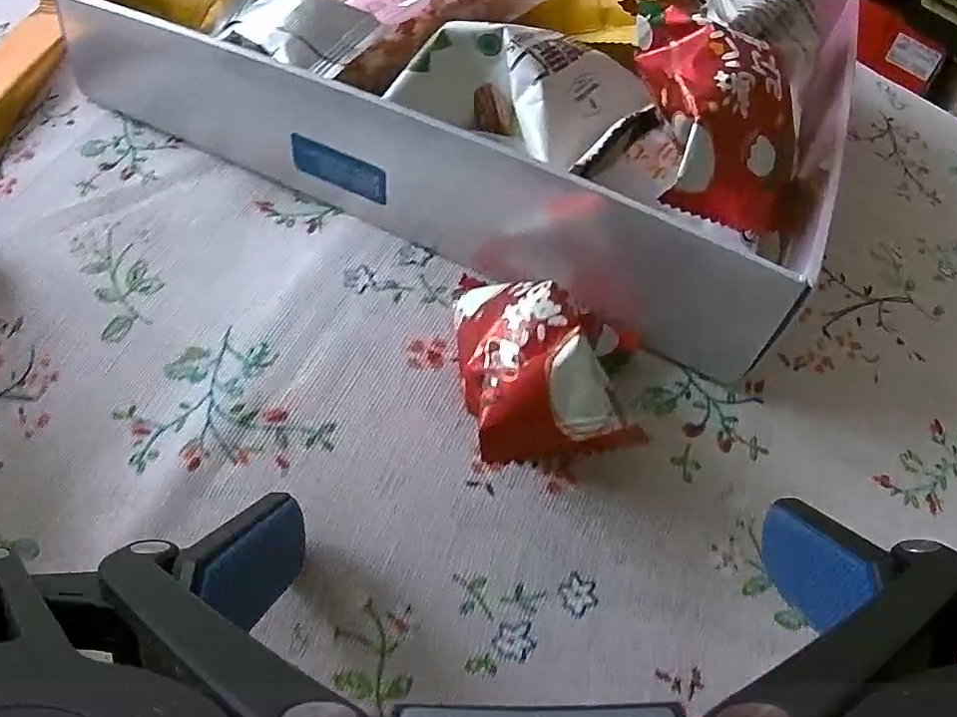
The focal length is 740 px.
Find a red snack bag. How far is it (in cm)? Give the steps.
Location: (544, 376)
Edges: (533, 280), (558, 466)
Size in pixels = √((558 - 533)² + (466 - 280)²) = 188 px
Physical size ≈ 4.0 cm
Depth = focal length × physical size / size in pixels = 740 × 4.0 / 188 = 15.7 cm
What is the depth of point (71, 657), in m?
0.057
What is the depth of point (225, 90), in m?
0.190
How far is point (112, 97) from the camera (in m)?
0.216
